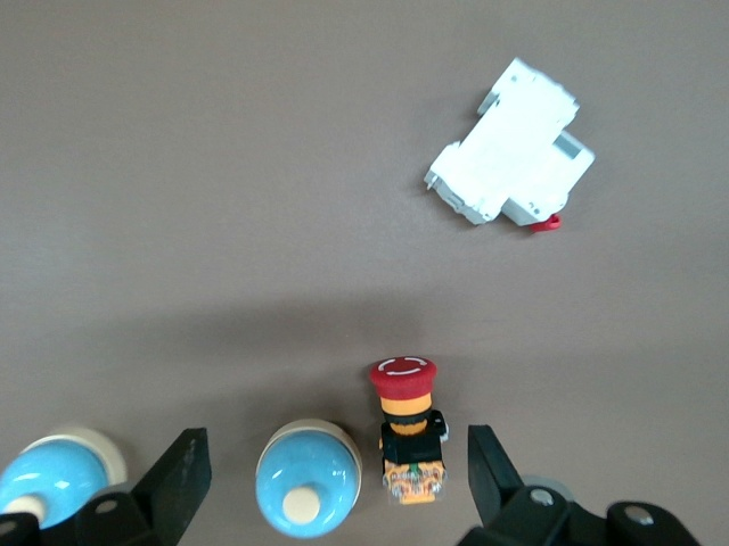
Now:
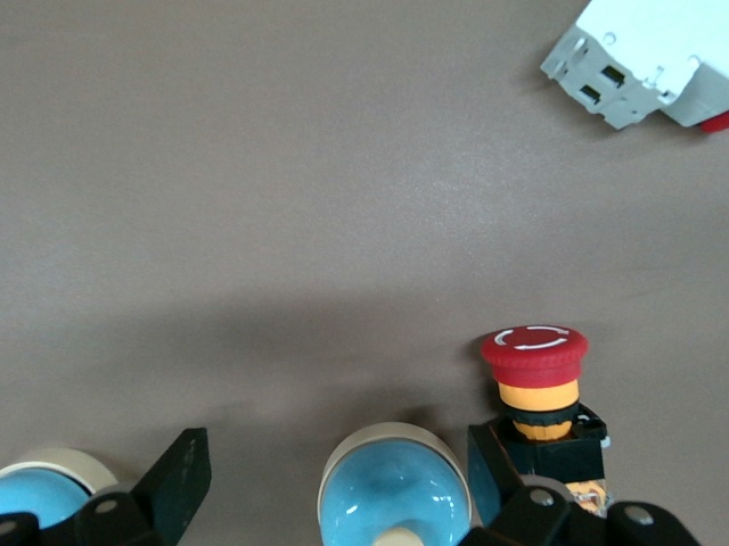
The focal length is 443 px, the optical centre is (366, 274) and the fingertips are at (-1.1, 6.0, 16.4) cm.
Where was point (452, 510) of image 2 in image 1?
[344, 480]
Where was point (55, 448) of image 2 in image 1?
[74, 427]
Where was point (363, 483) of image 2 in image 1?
[287, 458]
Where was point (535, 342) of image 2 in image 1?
[402, 370]
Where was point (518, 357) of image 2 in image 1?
[390, 380]
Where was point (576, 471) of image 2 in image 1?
[424, 455]
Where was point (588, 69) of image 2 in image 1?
[446, 190]
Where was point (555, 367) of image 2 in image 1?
[414, 387]
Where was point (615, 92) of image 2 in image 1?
[463, 207]
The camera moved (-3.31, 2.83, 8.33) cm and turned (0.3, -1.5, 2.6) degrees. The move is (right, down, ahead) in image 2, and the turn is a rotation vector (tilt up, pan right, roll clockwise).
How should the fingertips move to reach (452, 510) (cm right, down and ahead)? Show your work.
In image 1: (344, 480)
Lens distortion: small
Without the rotation = (344, 480) rotated by (-0.3, 1.5, -2.6) degrees = (365, 483)
Shift in x = 365 − 452 = -87 px
Pixels from centre = 365 − 366 = -1 px
Depth = (focal length × move right − pixels from centre × move ahead) ÷ shift = (443 × (-3.31) − (-1) × 8.33) ÷ (-87) = (-1466.33 − (-8.33)) ÷ (-87) = -1458 ÷ (-87) = 16.8 cm
Right of the camera = (x − centre x) × depth ÷ focal length = (452 − 366) × 16.8 ÷ 443 = 3.3 cm
Down from the camera = (y − centre y) × depth ÷ focal length = (510 − 274) × 16.8 ÷ 443 = 8.9 cm
From the fingertips = (right, down, depth) − fingertips = (3.3, 8.9, 16.8) − (-1.1, 6.0, 16.4) = (4.4, 2.9, 0.4) cm
Would the fingertips close on that exact spot? no
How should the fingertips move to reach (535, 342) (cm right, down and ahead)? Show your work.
In image 1: (402, 370)
Lens distortion: small
Without the rotation = (402, 370) rotated by (-0.3, 1.5, -2.6) degrees = (418, 371)
Shift in x = 418 − 535 = -117 px
Pixels from centre = 418 − 366 = 52 px
Depth = (focal length × move right − pixels from centre × move ahead) ÷ shift = (443 × (-3.31) − 52 × 8.33) ÷ (-117) = (-1466.33 − 433.16) ÷ (-117) = -1899.49 ÷ (-117) = 16.2 cm
Right of the camera = (x − centre x) × depth ÷ focal length = (535 − 366) × 16.2 ÷ 443 = 6.2 cm
Down from the camera = (y − centre y) × depth ÷ focal length = (342 − 274) × 16.2 ÷ 443 = 2.5 cm
From the fingertips = (right, down, depth) − fingertips = (6.2, 2.5, 16.2) − (-1.1, 6.0, 16.4) = (7.3, -3.5, -0.2) cm
Would the fingertips close on that exact spot? no
